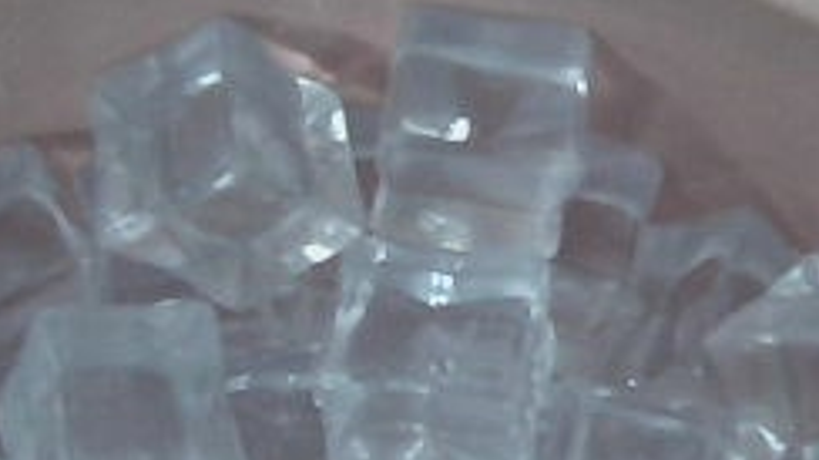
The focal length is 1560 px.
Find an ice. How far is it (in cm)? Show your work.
Position in the image: (226, 176)
Edges: (158, 47), (280, 290)
Apparent size = sqrt((280 - 158)^2 + (290 - 47)^2) = 272 px
Physical size ≈ 3.1 cm
Distance = focal length * physical size / apparent size = 1560 * 3.1 / 272 = 17.8 cm
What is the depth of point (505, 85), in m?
0.177
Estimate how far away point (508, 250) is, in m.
0.185
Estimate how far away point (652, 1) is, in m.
0.167
